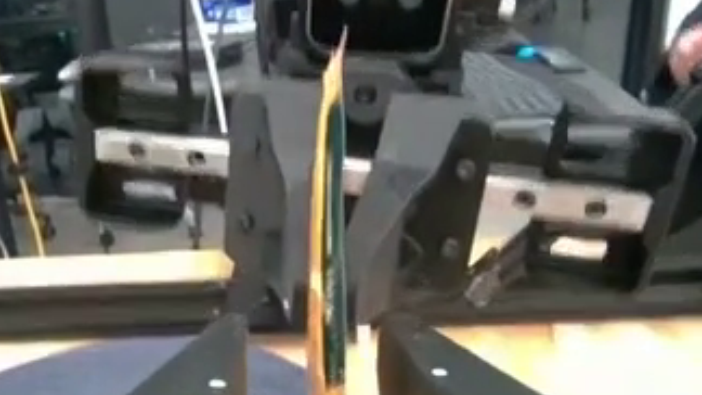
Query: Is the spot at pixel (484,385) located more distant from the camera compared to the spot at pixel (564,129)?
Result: No.
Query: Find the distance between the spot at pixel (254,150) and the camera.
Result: 203 mm.
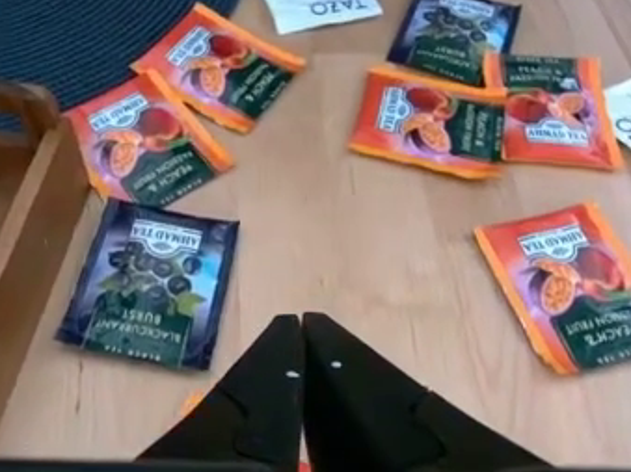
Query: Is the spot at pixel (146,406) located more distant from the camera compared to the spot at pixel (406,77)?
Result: No.
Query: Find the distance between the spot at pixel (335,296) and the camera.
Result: 271 mm.
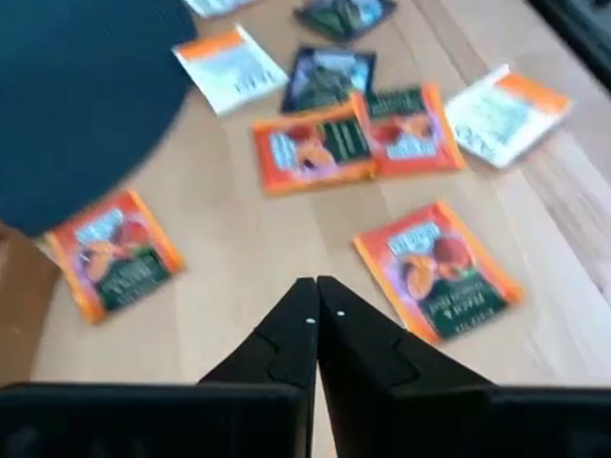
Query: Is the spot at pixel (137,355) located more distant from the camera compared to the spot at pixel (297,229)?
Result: No.
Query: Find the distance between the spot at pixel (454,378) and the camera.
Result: 63 mm.
